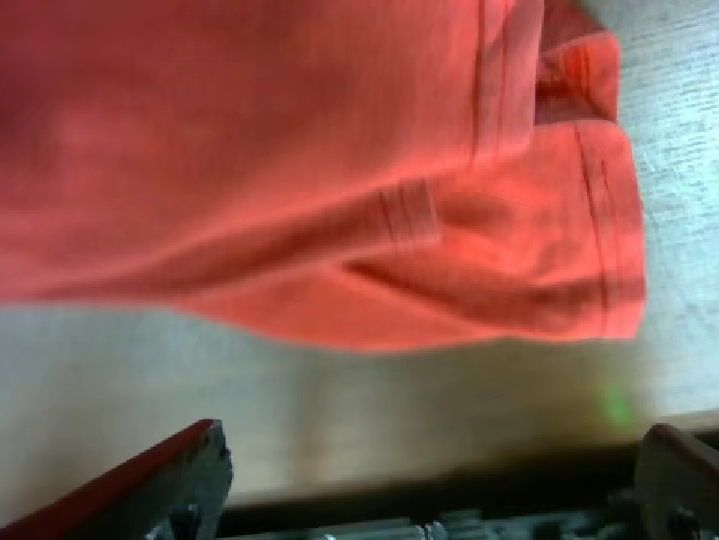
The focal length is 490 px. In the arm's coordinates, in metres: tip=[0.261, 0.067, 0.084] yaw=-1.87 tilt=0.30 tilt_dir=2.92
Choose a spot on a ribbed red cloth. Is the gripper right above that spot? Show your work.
Ribbed red cloth: at (322, 171)
Where the gripper would land: (429, 224)
Offset right in the picture ≈ -0.029 m
Offset up in the picture ≈ 0.020 m
Picture right, in the arm's axes = (cos(yaw), sin(yaw)) = (cos(-1.87), sin(-1.87)) = (-0.295, -0.956)
Picture up, in the arm's axes = (-sin(yaw), cos(yaw)) = (0.956, -0.295)
Move = offset right × picture right + offset up × picture up = -0.029 × (-0.295, -0.956) + 0.020 × (0.956, -0.295) = (0.028, 0.022) m
Goal = tip + move = (0.261, 0.067) + (0.028, 0.022) = (0.289, 0.089) m
Distance to move = √(0.028² + 0.022²) = 0.036 m
Lined up (within 0.02 m)? 0.036 ≥ 0.02, so no
